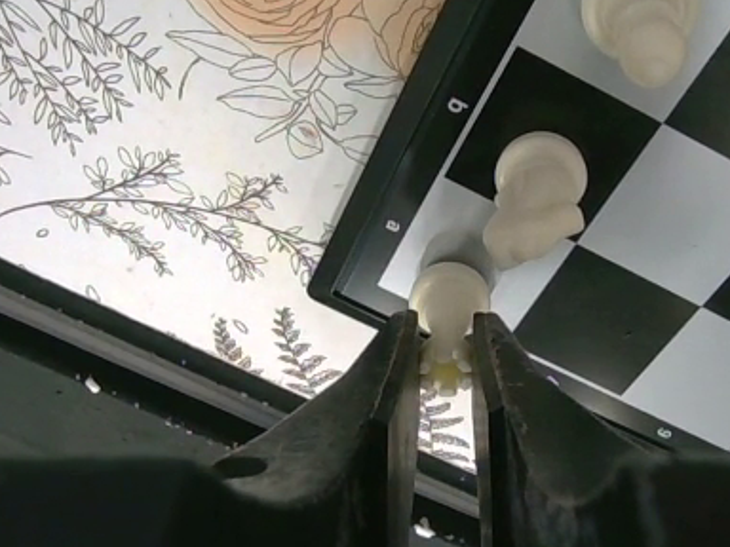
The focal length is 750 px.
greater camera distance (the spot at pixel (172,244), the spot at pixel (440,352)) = the spot at pixel (172,244)
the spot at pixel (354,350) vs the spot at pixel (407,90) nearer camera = the spot at pixel (407,90)
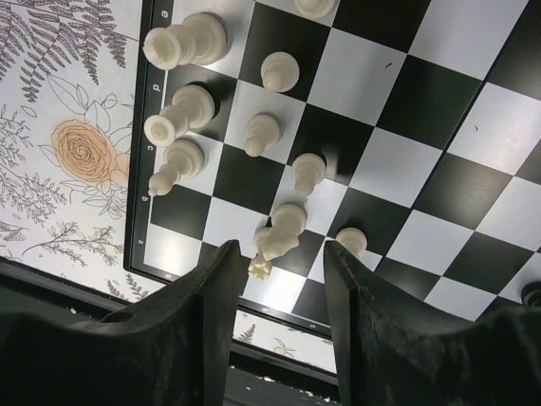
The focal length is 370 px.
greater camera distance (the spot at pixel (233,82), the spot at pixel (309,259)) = the spot at pixel (309,259)
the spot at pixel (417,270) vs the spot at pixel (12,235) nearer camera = the spot at pixel (417,270)
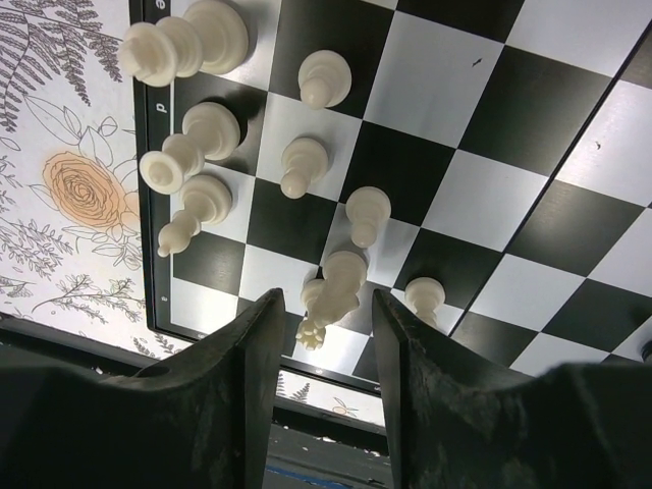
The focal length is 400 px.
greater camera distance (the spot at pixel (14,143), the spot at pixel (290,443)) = the spot at pixel (290,443)
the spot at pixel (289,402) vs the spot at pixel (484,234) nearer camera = the spot at pixel (484,234)
